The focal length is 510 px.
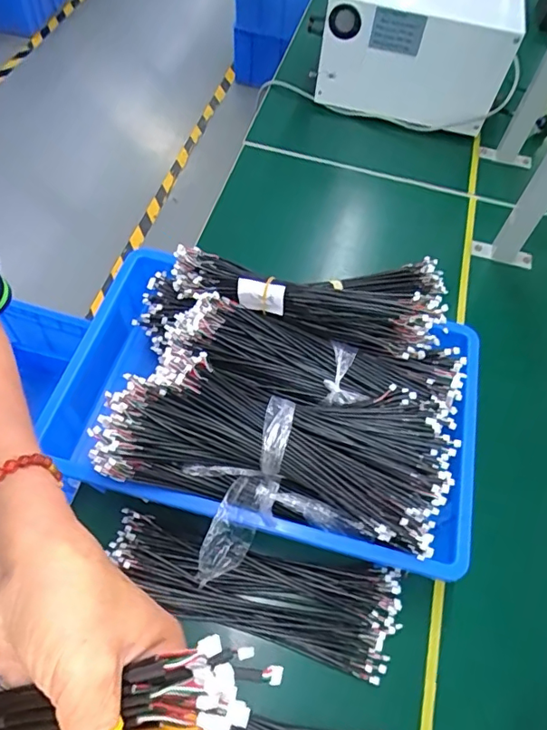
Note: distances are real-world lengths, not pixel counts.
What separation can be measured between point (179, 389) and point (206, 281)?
0.144 meters

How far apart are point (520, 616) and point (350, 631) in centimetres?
19.7

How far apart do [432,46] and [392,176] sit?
0.614 ft

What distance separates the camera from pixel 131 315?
616 millimetres

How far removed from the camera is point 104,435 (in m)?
0.457

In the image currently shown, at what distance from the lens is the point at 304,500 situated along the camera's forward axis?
1.584 feet

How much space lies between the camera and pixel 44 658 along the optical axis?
177mm

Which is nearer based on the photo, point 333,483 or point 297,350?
point 333,483

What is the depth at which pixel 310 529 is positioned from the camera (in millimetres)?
470

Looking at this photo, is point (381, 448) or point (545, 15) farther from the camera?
point (545, 15)

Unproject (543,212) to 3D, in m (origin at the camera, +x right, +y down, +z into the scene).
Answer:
(0.412, -0.232, 0.772)

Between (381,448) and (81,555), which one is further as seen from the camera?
(381,448)

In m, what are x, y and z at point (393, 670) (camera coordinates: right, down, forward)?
(0.113, 0.288, 0.477)

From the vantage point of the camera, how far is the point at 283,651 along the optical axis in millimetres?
488

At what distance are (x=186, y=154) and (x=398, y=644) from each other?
6.348 ft

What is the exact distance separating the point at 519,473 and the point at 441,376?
180mm

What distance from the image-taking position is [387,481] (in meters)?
0.464

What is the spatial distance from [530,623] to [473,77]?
0.762m

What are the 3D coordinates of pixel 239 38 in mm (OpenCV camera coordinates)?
(-166, -1597, 2479)

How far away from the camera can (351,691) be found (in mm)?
470

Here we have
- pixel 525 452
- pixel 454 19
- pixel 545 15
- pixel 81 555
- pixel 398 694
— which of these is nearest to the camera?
pixel 81 555

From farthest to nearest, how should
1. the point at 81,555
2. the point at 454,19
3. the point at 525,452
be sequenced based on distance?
1. the point at 454,19
2. the point at 525,452
3. the point at 81,555

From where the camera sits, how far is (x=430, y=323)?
52.2cm
